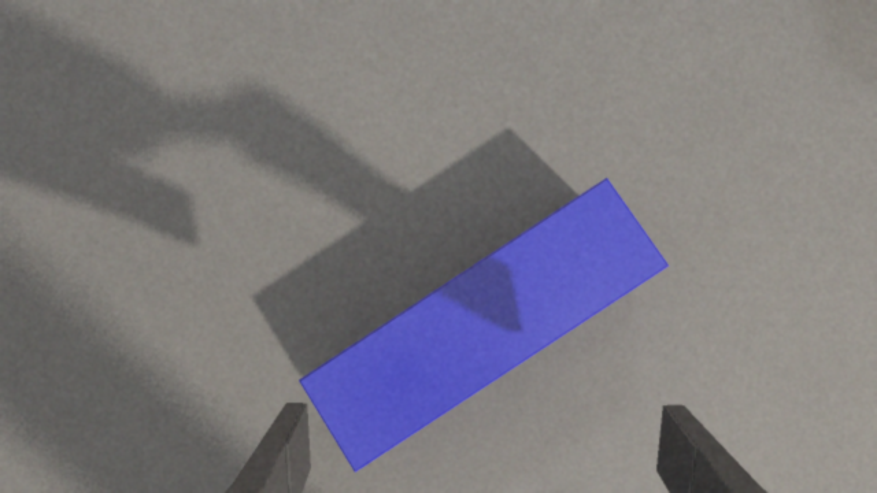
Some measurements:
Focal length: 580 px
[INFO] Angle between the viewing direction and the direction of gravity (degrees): 6
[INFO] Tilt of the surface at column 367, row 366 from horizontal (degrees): 0
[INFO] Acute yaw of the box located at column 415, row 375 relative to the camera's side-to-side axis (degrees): 33
